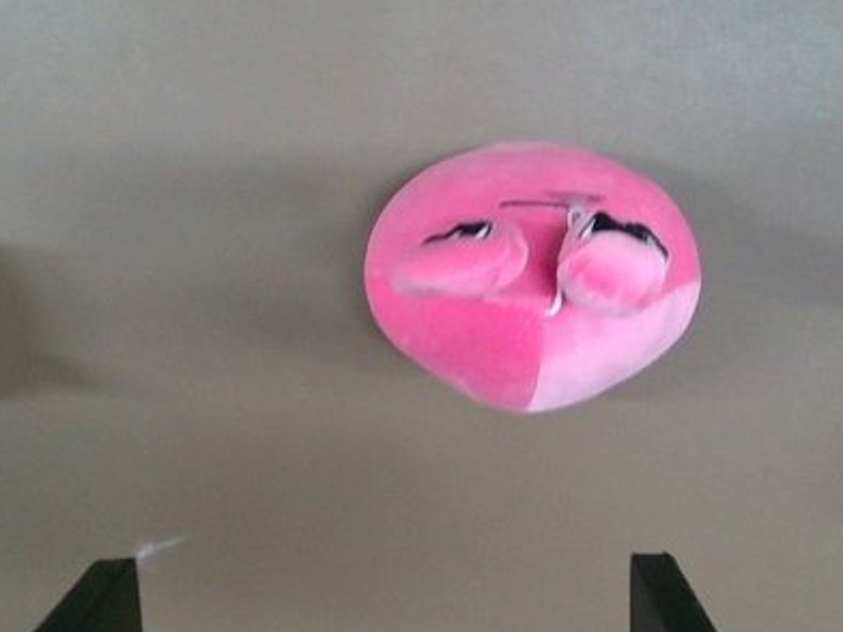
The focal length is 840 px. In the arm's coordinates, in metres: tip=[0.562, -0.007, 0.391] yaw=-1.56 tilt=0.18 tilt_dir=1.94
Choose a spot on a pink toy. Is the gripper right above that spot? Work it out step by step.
Pink toy: at (530, 265)
Where the gripper would land: (500, 302)
Gap right in the image ≈ 0.014 m
Gap up in the image ≈ 0.019 m
Image right, in the arm's axes = (cos(yaw), sin(yaw)) = (cos(-1.56), sin(-1.56)) = (0.011, -1.000)
Image up, in the arm's axes = (-sin(yaw), cos(yaw)) = (1.000, 0.011)
Move = gap right × image right + gap up × image up = 0.014 × (0.011, -1.000) + 0.019 × (1.000, 0.011) = (0.019, -0.014) m
New position = tip + move = (0.562, -0.007) + (0.019, -0.014) = (0.581, -0.021) m
Length of the move = √(0.019² + (-0.014)²) = 0.024 m
Lined up (within 0.02 m)? 0.024 ≥ 0.02, so no
